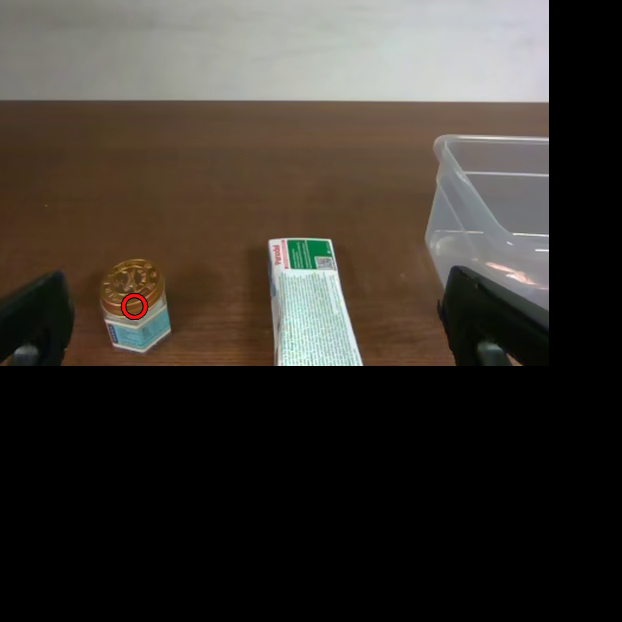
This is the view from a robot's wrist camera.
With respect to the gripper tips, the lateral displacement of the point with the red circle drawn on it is 8 cm to the left.
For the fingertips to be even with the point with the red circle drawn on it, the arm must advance 10 cm.
